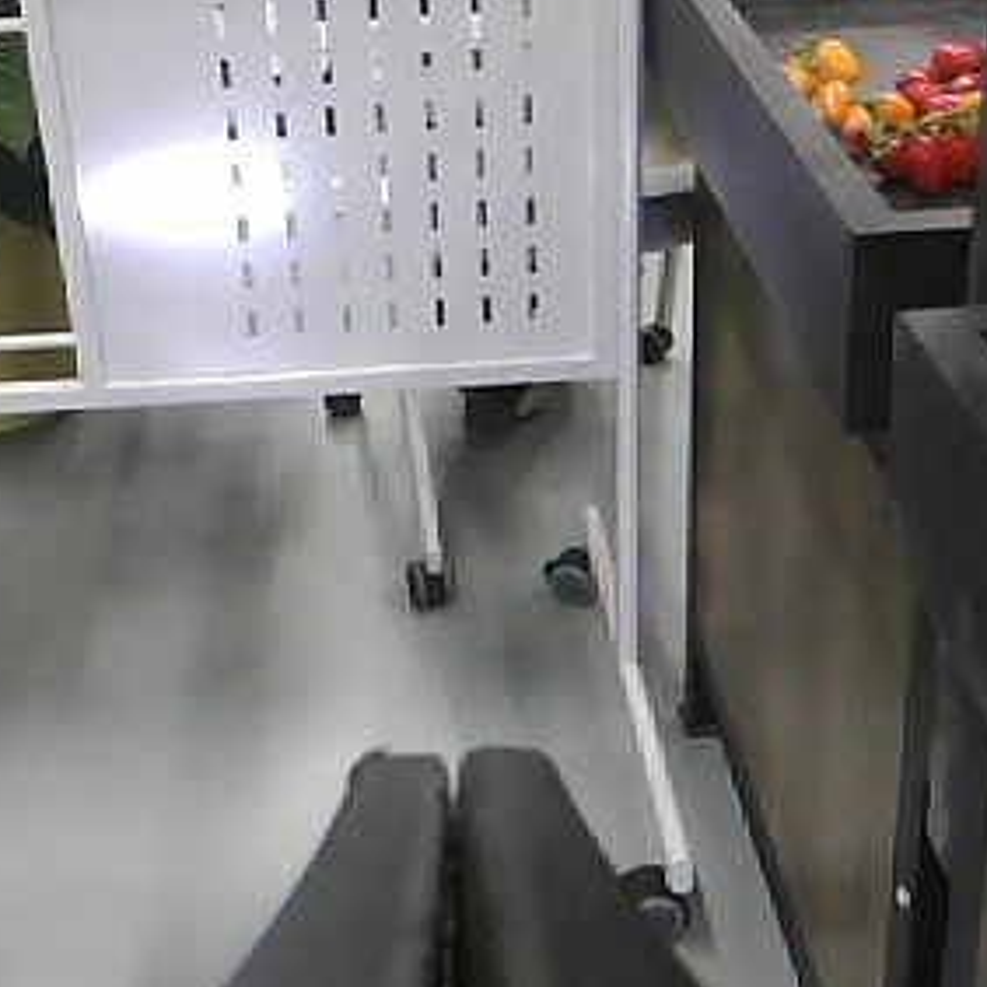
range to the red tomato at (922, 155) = 998 mm
